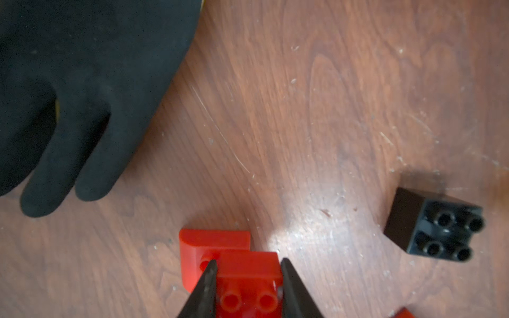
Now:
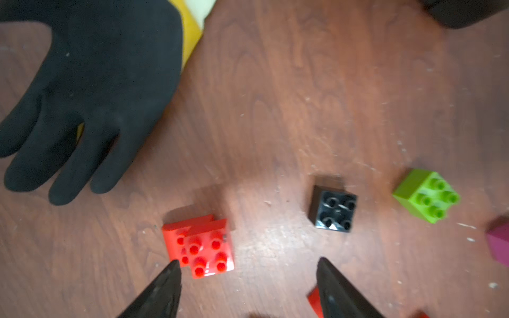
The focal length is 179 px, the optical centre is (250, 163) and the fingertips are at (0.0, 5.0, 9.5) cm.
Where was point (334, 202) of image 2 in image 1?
[448, 219]
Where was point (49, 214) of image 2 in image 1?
[36, 222]
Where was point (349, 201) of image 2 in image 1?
[472, 217]
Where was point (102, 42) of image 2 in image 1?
out of view
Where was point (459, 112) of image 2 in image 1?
out of view
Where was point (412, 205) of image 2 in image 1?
out of view
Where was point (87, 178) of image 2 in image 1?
[72, 179]
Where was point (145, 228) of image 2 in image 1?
[156, 242]
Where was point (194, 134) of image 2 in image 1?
[221, 112]
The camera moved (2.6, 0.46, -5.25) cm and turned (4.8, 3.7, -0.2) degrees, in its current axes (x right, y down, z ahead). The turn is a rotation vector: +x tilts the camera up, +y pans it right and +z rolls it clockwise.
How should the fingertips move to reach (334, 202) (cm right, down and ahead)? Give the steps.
Match in image 1: (448, 219)
Lens distortion: small
Without the rotation = (448, 219) rotated by (-4.8, -3.7, 0.2) degrees = (429, 232)
Disparity in x = 429 - 334 = 95 px
Pixels from centre = 429 - 250 = 179 px
Depth = (focal length * move right - pixels from centre * move ahead) / disparity = (179 * 2.6 - 179 * (-5.25)) / 95 = (465.4 - (-939.75)) / 95 = 1405.15 / 95 = 14.8 cm
Right of the camera ≈ 6.9 cm
Down from the camera ≈ 3.0 cm
From the fingertips = (right, down, depth) - fingertips = (6.9, 3.0, 14.8) - (0.0, 5.0, 9.5) = (6.9, -2.0, 5.3) cm
Is that point where the fingertips would close? no
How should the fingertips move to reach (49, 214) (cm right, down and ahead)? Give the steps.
Match in image 1: (36, 222)
Lens distortion: small
Without the rotation = (36, 222) rotated by (-4.8, -3.7, 0.2) degrees = (-3, 244)
Disparity in x = -3 - 49 = -52 px
Pixels from centre = -3 - 250 = -253 px
Depth = (focal length * move right - pixels from centre * move ahead) / disparity = (179 * 2.6 - (-253) * (-5.25)) / (-52) = (465.4 - 1328.25) / (-52) = -862.85 / (-52) = 16.6 cm
Right of the camera ≈ -18.7 cm
Down from the camera ≈ 4.4 cm
From the fingertips = (right, down, depth) - fingertips = (-18.7, 4.4, 16.6) - (0.0, 5.0, 9.5) = (-18.7, -0.6, 7.1) cm
Is that point where the fingertips would close? no
